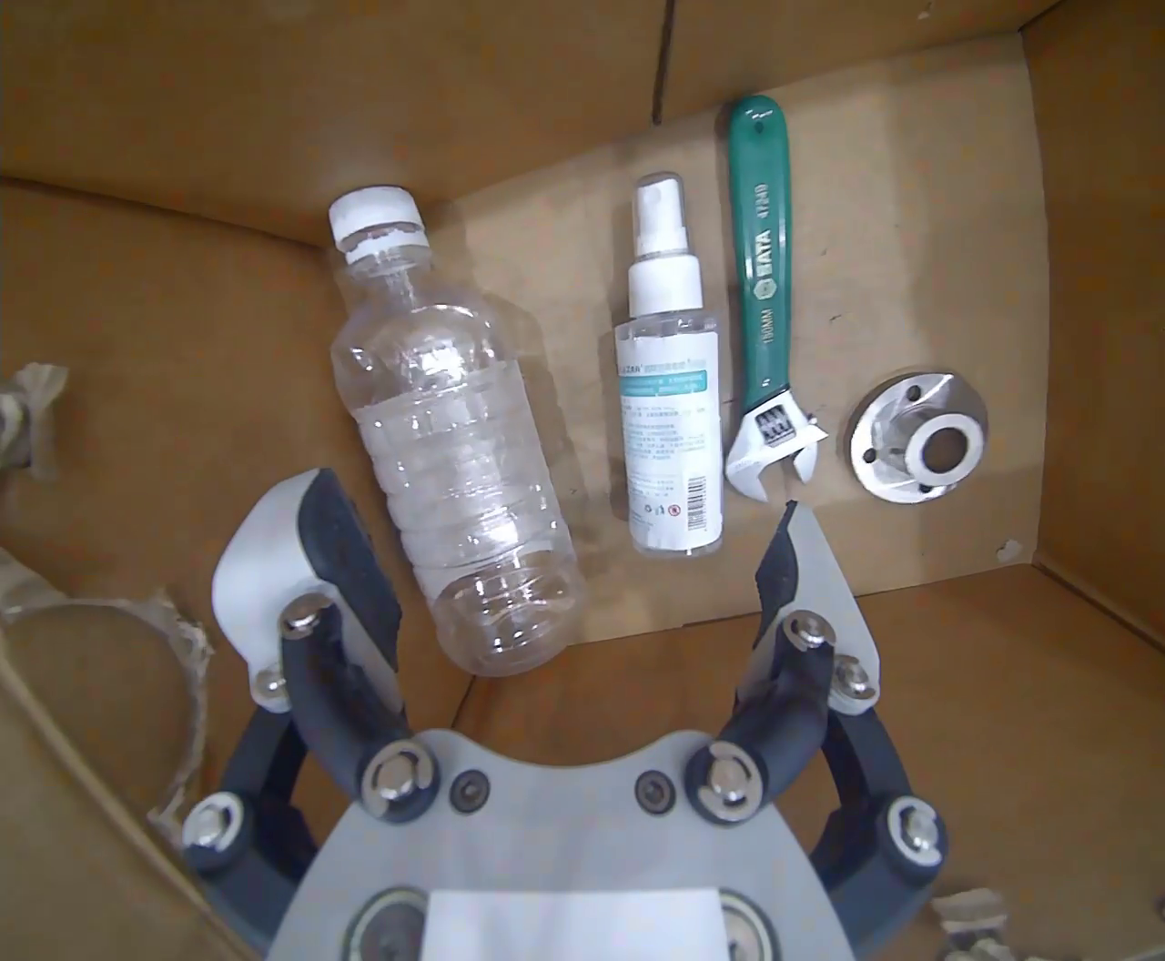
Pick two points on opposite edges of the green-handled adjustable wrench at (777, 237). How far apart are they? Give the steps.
Actual span ≈ 12.7 cm
Endpoints: (776, 461), (779, 108)
Span in pixels = √((779 - 776)² + (461 - 108)²) = 353 px
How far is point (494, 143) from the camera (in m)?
0.138
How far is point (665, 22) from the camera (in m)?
0.098
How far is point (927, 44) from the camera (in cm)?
12.8
